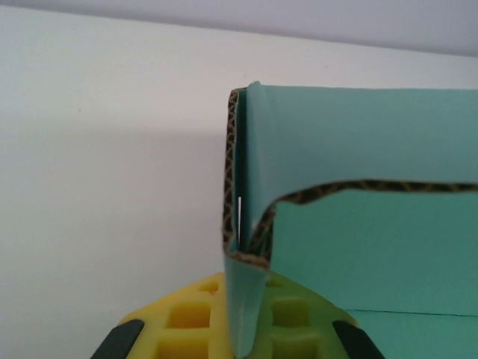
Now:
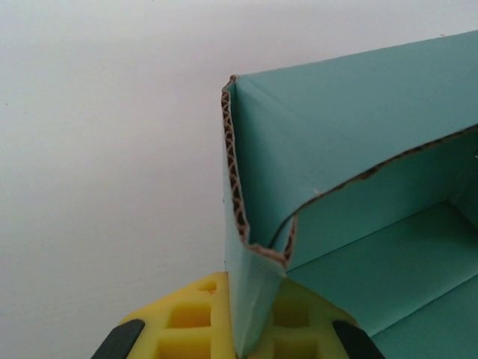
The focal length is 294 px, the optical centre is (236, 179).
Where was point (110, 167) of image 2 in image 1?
[193, 226]
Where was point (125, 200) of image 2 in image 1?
[203, 250]
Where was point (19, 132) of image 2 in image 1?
[134, 197]
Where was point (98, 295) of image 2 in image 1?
hidden
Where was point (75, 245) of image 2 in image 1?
[170, 278]
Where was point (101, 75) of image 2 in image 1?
[186, 163]
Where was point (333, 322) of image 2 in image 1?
on the gripper
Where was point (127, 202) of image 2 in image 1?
[204, 251]
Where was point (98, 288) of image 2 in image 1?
hidden
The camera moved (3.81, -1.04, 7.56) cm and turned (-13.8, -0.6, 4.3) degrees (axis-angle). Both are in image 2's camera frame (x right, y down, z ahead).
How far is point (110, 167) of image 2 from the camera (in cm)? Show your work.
Match in image 1: (193, 226)
Lens distortion: small
Corrected for the turn = (193, 226) rotated by (13.8, 0.6, -4.3) degrees = (198, 158)
Shift in x = 198 - 110 = 88 px
Pixels from centre = 198 - 236 = -38 px
Depth = (focal length × move right - pixels from centre × move ahead) / shift = (294 × 3.81 - (-38) × 7.56) / 88 = (1120.14 - (-287.28)) / 88 = 1407.42 / 88 = 16.0 cm
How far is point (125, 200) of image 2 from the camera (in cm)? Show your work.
Match in image 1: (203, 250)
Lens distortion: small
Corrected for the turn = (203, 250) rotated by (13.8, 0.6, -4.3) degrees = (210, 180)
Shift in x = 210 - 125 = 85 px
Pixels from centre = 210 - 236 = -26 px
Depth = (focal length × move right - pixels from centre × move ahead) / shift = (294 × 3.81 - (-26) × 7.56) / 85 = (1120.14 - (-196.56)) / 85 = 1316.7 / 85 = 15.5 cm
